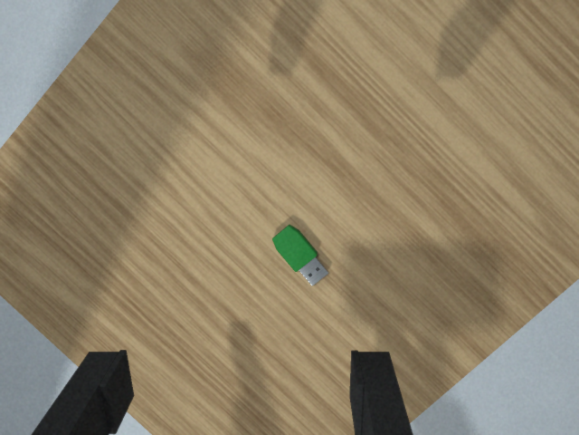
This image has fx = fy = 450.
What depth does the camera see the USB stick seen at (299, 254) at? 24.8 centimeters.
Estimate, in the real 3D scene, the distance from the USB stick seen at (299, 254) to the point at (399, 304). 6.4 centimeters.
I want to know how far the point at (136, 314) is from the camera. 27.0 centimeters.
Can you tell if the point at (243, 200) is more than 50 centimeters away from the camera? No.
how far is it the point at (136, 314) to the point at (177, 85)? 13.5 centimeters.
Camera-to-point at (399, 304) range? 25.6 centimeters.
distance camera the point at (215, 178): 25.3 centimeters.
